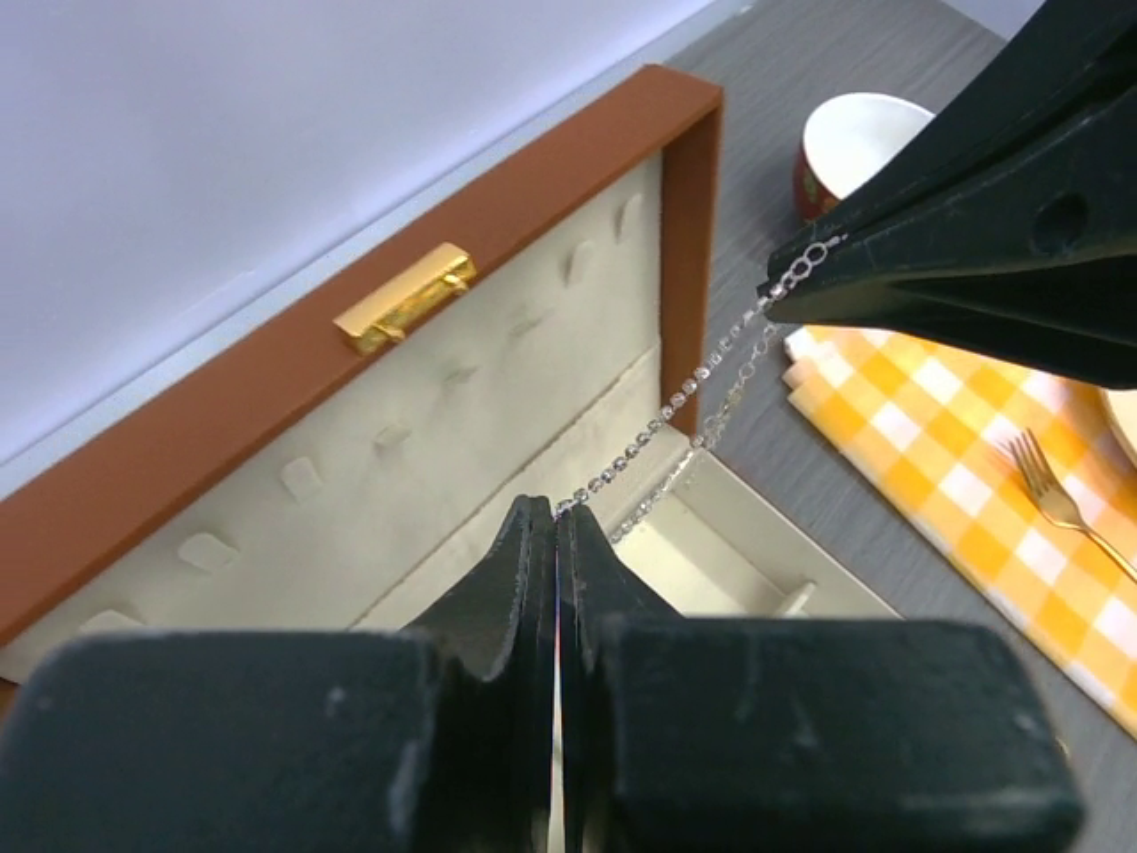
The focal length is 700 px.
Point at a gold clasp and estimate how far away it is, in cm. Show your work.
Pixel: (381, 318)
Opposite edges: (393, 277), (421, 316)
Size in the image = √((421 − 393)² + (316 − 277)²) = 48 px
True size ≈ 1.1 cm
Depth = focal length × true size / size in the image = 700 × 1.1 / 48 = 16.0 cm
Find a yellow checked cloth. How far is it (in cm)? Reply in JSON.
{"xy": [921, 413], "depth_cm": 41.9}
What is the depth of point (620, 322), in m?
0.26
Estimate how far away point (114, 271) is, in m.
0.34
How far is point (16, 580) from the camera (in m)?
0.12
